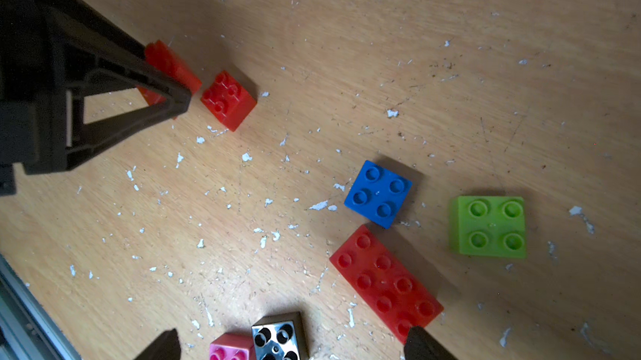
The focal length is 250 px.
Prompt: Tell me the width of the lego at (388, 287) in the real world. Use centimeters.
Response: approximately 3.0 cm

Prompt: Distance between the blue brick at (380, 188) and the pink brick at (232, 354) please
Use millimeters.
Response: approximately 146 mm

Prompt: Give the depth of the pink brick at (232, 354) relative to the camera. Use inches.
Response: approximately 6.9 in

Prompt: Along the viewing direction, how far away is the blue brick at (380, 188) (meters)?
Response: approximately 0.160 m

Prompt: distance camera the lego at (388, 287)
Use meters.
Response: approximately 0.153 m

